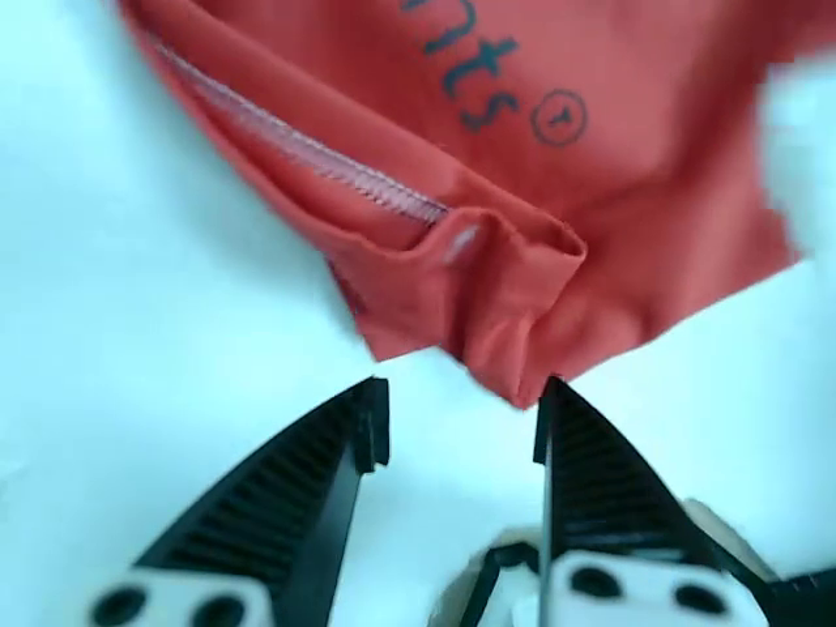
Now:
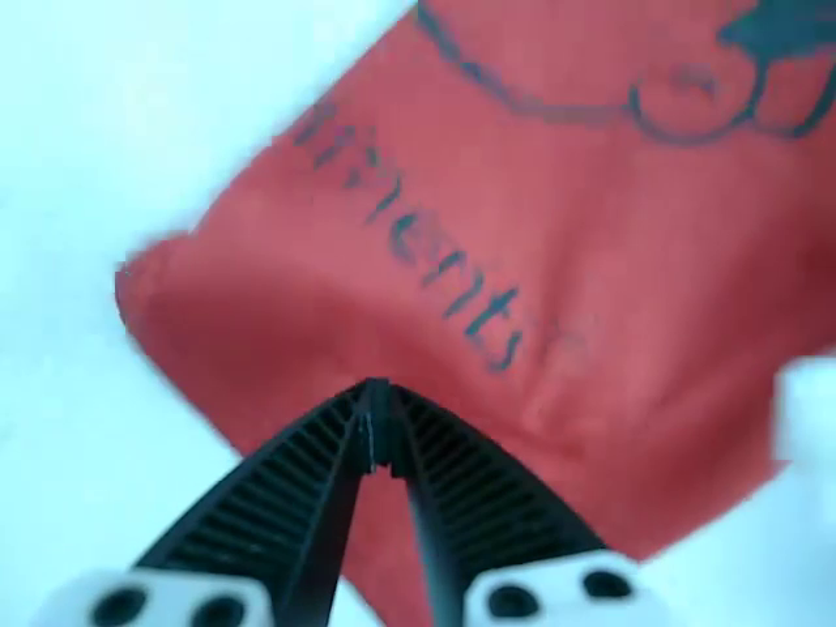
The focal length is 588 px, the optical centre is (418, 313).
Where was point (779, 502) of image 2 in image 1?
[823, 264]
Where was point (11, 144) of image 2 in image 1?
out of view
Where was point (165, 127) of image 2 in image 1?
out of view
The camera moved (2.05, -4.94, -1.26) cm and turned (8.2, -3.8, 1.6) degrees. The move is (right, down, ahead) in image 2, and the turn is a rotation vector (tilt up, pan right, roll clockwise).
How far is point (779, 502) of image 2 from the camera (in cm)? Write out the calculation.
Same point in image 1: (823, 264)
Lens distortion: small
Without the rotation = (823, 264) rotated by (-8.2, 3.8, -1.6) degrees = (881, 336)
Parallax in y = 336 - 502 = -166 px
Pixels from centre = 336 - 313 = 23 px
Depth = (focal length * move down - pixels from centre * move ahead) / parallax = (588 * (-4.94) - 23 * (-1.26)) / (-166) = (-2904.72 - (-28.98)) / (-166) = -2875.74 / (-166) = 17.3 cm
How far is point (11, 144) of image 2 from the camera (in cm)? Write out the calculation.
Same point in image 1: out of view, so can't triangulate
Depth by eye ~ 15.1 cm
